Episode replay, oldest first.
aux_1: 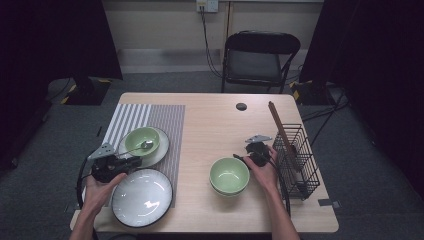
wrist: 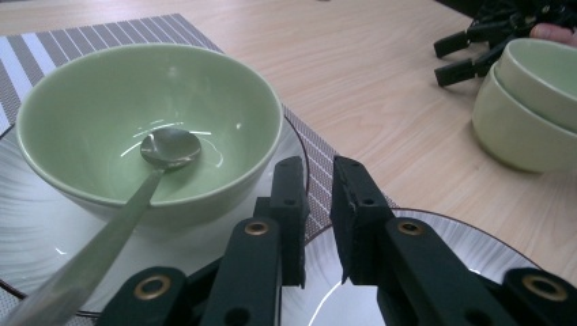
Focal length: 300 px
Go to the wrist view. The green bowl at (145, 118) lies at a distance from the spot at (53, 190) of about 69 mm.
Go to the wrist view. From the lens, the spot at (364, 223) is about 76 mm away.
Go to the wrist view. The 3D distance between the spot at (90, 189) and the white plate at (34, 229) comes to 38 mm.
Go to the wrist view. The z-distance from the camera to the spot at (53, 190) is 178 mm.
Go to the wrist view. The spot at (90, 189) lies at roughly 156 mm from the camera.
